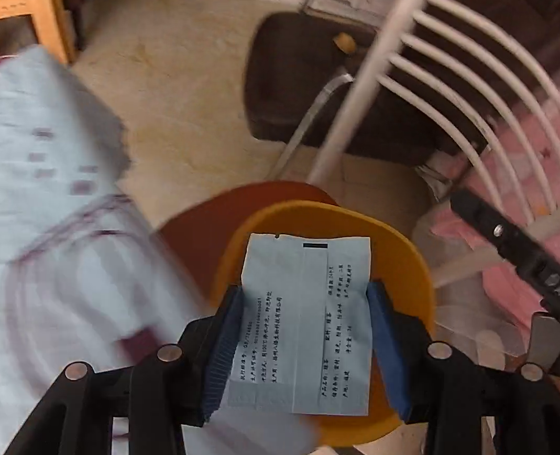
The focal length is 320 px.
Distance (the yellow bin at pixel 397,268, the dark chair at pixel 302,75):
0.570m
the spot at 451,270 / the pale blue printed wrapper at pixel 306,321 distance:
0.397m
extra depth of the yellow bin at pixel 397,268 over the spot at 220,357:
0.256m
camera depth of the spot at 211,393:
0.077m
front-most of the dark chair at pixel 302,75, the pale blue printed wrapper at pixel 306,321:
the pale blue printed wrapper
